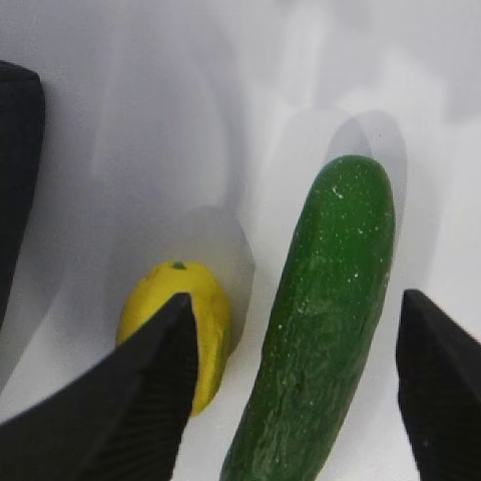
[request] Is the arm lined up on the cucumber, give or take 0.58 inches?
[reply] no
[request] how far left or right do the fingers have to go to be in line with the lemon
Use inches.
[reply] left by 2.0
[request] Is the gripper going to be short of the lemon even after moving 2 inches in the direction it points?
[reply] yes
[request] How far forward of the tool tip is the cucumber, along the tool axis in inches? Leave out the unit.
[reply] 2.1
